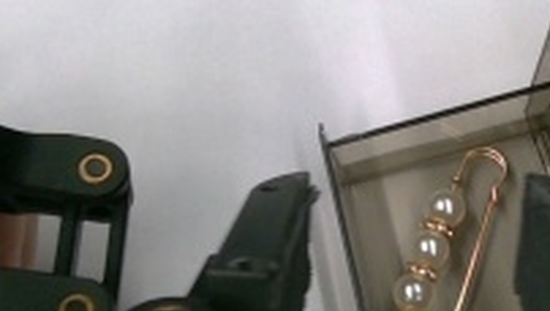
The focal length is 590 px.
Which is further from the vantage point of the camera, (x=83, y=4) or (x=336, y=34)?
(x=83, y=4)

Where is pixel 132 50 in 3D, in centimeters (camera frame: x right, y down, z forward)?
(-5.3, -4.0, 23.6)

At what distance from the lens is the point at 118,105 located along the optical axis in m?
0.226

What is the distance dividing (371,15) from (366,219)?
0.263 ft

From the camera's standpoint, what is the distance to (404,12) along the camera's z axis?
0.216 m

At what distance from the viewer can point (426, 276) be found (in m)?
0.172

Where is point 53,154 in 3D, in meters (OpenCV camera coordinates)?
(-0.037, 0.000, 0.108)

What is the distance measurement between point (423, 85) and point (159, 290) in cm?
11.0

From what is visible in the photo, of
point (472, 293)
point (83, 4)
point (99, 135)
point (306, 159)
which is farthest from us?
point (83, 4)

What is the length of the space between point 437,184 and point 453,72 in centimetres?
4.3

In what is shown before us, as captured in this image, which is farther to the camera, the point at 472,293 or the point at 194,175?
the point at 194,175

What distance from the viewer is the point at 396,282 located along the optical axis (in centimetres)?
17.4

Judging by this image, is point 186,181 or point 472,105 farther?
point 186,181

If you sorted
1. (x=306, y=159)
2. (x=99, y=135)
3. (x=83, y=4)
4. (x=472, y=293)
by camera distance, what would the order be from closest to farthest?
1. (x=472, y=293)
2. (x=306, y=159)
3. (x=99, y=135)
4. (x=83, y=4)

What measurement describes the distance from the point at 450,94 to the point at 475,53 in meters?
0.019

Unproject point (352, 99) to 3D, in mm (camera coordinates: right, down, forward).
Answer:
(28, -19, 205)

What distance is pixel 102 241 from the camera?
20.3 cm

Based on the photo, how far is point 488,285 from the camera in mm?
167

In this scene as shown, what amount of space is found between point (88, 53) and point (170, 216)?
0.258 ft

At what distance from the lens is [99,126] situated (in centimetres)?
22.4

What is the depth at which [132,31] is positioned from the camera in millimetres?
240

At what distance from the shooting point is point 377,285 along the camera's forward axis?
0.174 metres

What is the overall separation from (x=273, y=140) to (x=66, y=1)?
10.9cm
